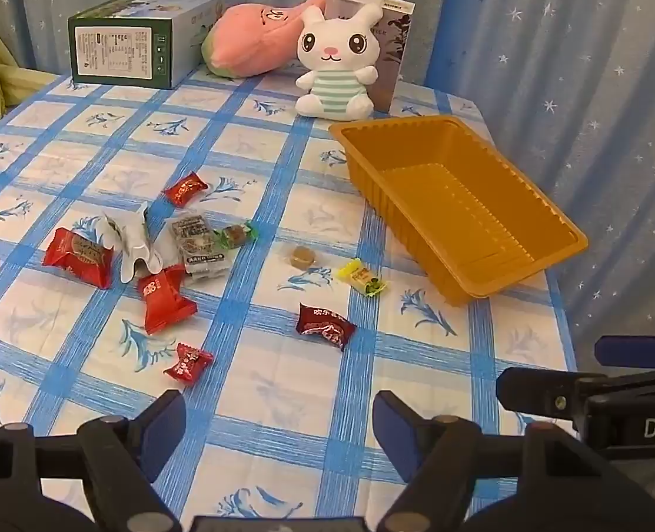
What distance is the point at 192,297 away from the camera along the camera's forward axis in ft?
1.27

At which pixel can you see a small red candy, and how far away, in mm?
[188,364], 319 mm

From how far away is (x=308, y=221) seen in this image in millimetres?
486

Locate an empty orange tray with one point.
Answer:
[459, 202]

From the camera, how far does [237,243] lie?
43.5cm

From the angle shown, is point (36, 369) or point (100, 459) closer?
point (100, 459)

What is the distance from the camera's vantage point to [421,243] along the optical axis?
434 mm

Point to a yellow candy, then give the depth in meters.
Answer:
(362, 277), 0.426 meters

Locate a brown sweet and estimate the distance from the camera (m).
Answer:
[301, 256], 0.433 m

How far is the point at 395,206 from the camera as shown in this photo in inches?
18.06

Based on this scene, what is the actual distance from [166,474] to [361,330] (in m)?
0.21

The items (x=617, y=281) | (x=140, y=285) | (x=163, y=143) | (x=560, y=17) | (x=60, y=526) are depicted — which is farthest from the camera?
(x=617, y=281)

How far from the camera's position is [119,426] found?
8.9 cm

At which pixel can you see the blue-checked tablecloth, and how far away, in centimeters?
(268, 391), 33.6 centimeters

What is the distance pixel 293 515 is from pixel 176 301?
19.7cm

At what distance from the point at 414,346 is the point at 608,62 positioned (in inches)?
27.93

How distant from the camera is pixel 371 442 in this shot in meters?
0.32

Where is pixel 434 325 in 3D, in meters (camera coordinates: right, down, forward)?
(0.104, 0.056, 0.414)

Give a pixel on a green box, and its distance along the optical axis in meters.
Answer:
[138,40], 0.598 meters

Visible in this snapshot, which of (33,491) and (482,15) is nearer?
(33,491)

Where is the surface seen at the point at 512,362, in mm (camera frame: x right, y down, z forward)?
(184, 91, 399)

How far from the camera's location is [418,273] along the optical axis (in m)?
0.46

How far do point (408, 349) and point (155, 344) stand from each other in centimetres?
22.2
